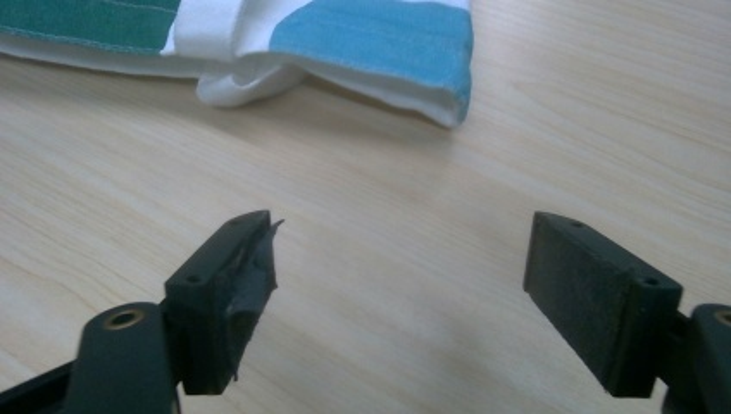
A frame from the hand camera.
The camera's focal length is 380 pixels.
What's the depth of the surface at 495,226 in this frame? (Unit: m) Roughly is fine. 0.15
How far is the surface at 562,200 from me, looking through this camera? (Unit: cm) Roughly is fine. 16
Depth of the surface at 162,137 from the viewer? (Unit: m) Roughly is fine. 0.17
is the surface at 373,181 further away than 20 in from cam no
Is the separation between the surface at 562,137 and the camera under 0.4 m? yes
